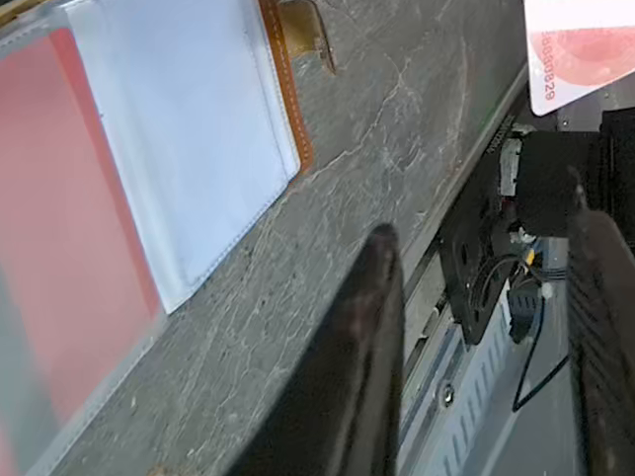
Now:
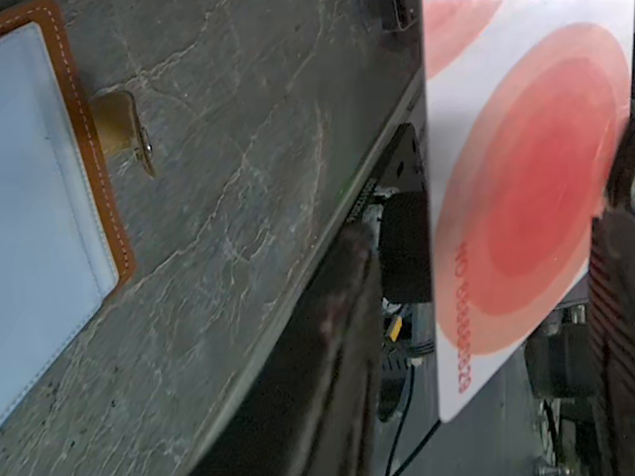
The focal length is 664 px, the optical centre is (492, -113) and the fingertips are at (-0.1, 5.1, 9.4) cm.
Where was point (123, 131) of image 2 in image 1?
[306, 35]
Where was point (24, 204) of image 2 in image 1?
[228, 88]
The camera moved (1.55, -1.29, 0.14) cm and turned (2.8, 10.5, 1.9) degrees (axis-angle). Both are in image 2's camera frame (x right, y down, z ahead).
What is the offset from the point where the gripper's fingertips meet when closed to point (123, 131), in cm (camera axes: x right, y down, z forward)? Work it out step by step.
In image 1: (306, 35)
Lens distortion: small
With the camera's turn undone = (306, 35) rotated by (-2.8, -10.5, -1.9) degrees = (169, 90)
Parallax in x = 169 − 123 = 46 px
Pixels from centre = 169 − 492 = -323 px
Depth = (focal length × move right − pixels from centre × move ahead) ÷ parallax = (664 × 1.55 − (-323) × 0.14) ÷ 46 = (1029.2 − (-45.22)) ÷ 46 = 1074.42 ÷ 46 = 23.4 cm
Right of the camera ≈ -13.0 cm
Down from the camera ≈ 8.1 cm
Offset = (right, down, depth) − fingertips = (-13.0, 8.1, 23.4) − (-0.1, 5.1, 9.4) = (-12.9, 3.0, 14.0) cm
Is that point where the fingertips would close? no
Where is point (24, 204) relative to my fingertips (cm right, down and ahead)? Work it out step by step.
In image 1: (228, 88)
Lens distortion: small
With the camera's turn undone = (228, 88) rotated by (-2.8, -10.5, -1.9) degrees = (76, 158)
Parallax in x = 76 − 24 = 52 px
Pixels from centre = 76 − 492 = -416 px
Depth = (focal length × move right − pixels from centre × move ahead) ÷ parallax = (664 × 1.55 − (-416) × 0.14) ÷ 52 = (1029.2 − (-58.24)) ÷ 52 = 1087.44 ÷ 52 = 20.9 cm
Right of the camera ≈ -14.7 cm
Down from the camera ≈ 9.4 cm
Offset = (right, down, depth) − fingertips = (-14.7, 9.4, 20.9) − (-0.1, 5.1, 9.4) = (-14.6, 4.3, 11.5) cm
Is that point where the fingertips would close? no
